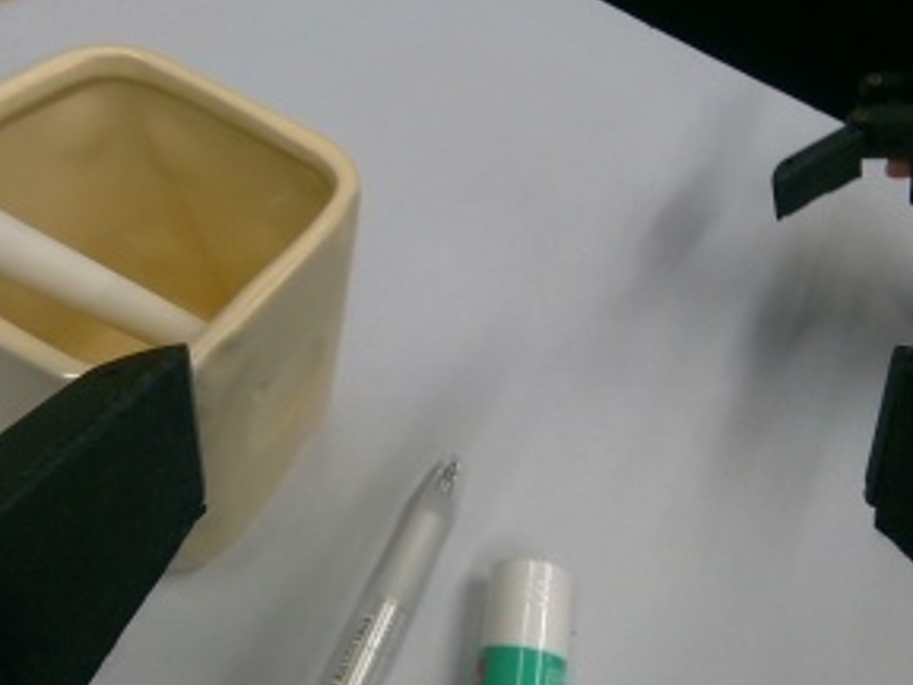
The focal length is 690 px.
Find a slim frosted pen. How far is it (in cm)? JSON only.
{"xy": [375, 626], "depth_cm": 20.3}
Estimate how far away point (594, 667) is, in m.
0.218
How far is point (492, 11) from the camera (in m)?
0.434
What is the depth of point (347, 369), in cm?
26.0
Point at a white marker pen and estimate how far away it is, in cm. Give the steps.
Pixel: (524, 623)
Edges: (483, 629), (569, 636)
Size in the image = √((569 - 483)² + (636 - 629)²) = 86 px
Real size ≈ 2.5 cm
Depth = focal length · real size / size in the image = 690 · 2.5 / 86 = 20.1 cm
